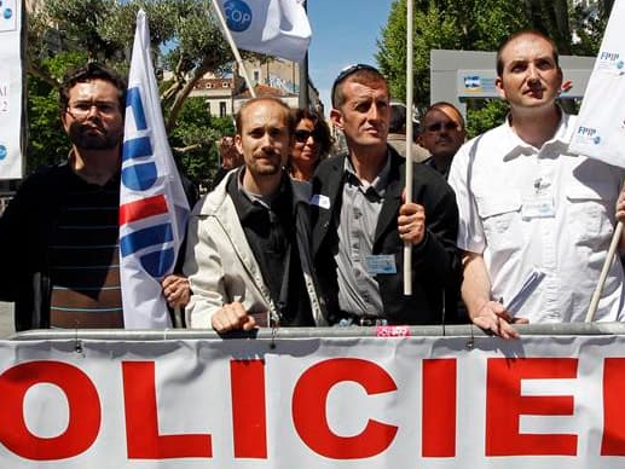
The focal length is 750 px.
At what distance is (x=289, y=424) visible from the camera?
2.40 m

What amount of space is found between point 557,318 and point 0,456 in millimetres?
1992

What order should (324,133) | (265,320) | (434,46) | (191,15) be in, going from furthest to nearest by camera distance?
(434,46)
(191,15)
(324,133)
(265,320)

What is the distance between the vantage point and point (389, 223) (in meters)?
2.87

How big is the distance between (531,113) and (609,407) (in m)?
1.12

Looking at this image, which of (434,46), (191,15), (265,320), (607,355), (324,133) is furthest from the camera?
(434,46)

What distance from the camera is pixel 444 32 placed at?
38.7m

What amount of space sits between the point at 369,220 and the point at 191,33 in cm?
2054

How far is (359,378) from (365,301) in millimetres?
553

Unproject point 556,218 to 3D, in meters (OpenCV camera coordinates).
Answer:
(0.91, -0.06, 2.77)

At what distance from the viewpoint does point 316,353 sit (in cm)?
239

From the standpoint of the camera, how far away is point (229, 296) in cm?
283

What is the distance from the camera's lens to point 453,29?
39.1 meters

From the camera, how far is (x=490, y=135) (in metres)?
3.00

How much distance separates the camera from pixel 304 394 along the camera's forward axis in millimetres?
2398

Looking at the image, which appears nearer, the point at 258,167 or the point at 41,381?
the point at 41,381

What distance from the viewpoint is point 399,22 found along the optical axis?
4467 cm

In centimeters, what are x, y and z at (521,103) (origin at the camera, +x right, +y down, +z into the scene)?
(79, -49, 281)

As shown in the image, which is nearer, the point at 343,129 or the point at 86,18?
the point at 343,129

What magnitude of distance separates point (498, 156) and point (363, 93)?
579mm

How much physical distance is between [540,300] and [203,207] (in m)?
1.34

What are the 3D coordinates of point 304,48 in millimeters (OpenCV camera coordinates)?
(-45, -1022, 4170)

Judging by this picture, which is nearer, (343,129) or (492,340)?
(492,340)
